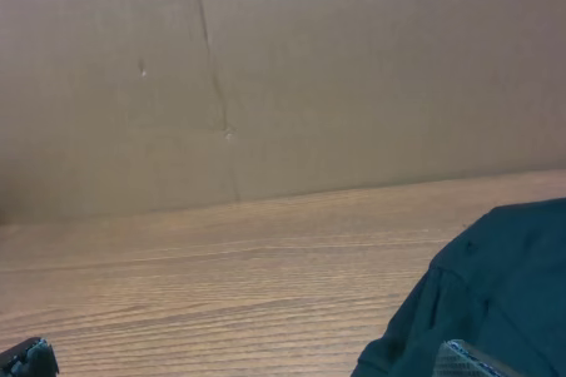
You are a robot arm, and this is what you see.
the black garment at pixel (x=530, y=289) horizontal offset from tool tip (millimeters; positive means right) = 227
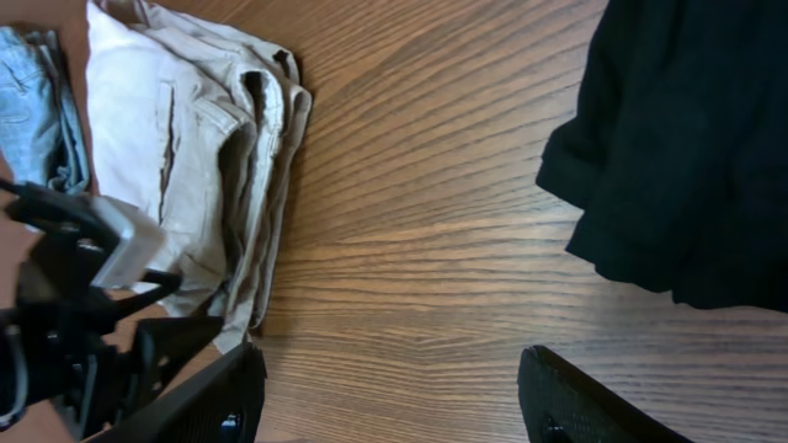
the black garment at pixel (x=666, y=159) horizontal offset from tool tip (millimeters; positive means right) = 113
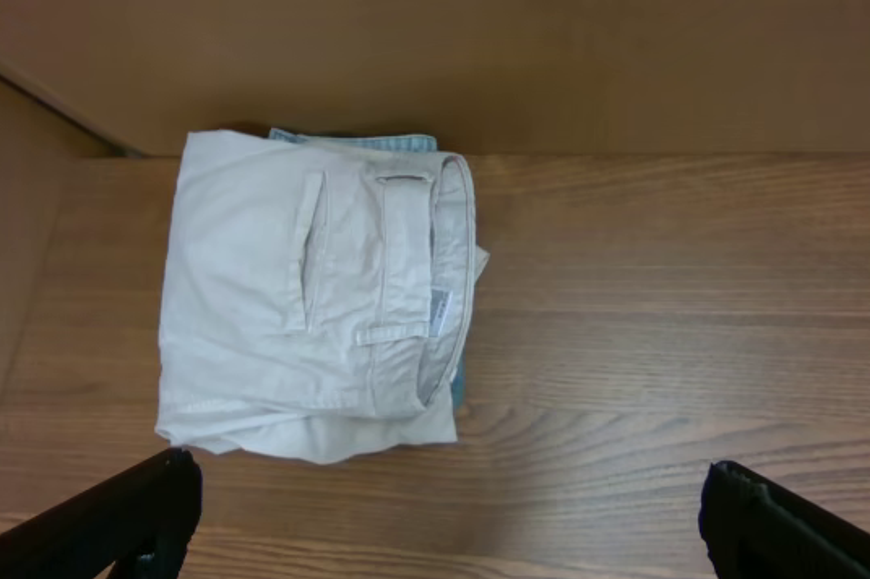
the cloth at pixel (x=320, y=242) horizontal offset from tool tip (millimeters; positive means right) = -112
